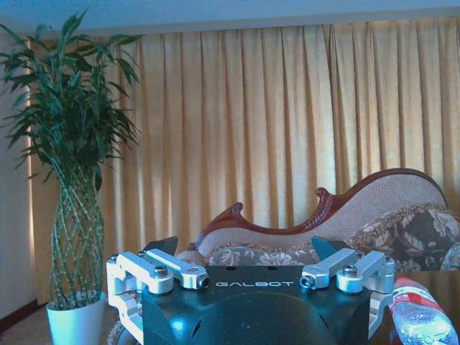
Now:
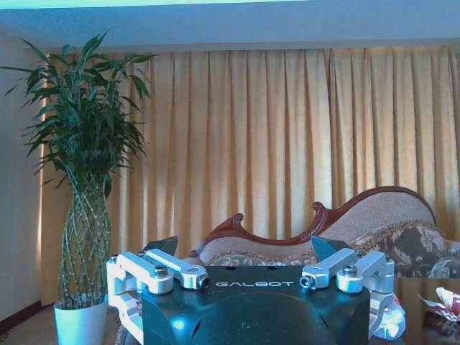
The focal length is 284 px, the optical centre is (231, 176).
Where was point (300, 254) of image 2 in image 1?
[305, 244]
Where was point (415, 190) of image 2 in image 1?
[423, 171]
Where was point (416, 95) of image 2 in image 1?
[422, 72]
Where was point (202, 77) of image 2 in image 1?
[194, 60]
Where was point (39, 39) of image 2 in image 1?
[15, 23]
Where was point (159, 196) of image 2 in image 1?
[154, 187]
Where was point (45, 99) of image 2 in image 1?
[26, 87]
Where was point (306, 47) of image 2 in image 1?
[304, 24]
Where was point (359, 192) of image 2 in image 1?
[364, 176]
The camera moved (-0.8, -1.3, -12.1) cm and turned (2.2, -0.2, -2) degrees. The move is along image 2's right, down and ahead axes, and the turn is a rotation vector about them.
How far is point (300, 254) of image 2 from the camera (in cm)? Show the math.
In image 1: (305, 244)
Lens distortion: small
With the camera's turn undone = (305, 244) rotated by (-2.2, 0.2, 2) degrees = (304, 258)
Shift in x = 304 - 300 = 4 px, too small to triangulate
Depth by eye ≈ 178.7 cm
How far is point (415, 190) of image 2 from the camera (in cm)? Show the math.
In image 1: (423, 171)
Lens distortion: small
With the camera's turn undone = (423, 171) rotated by (-2.2, 0.2, 2) degrees = (424, 189)
Shift in x = 424 - 415 = 9 px, too small to triangulate
Depth by eye ≈ 247.2 cm
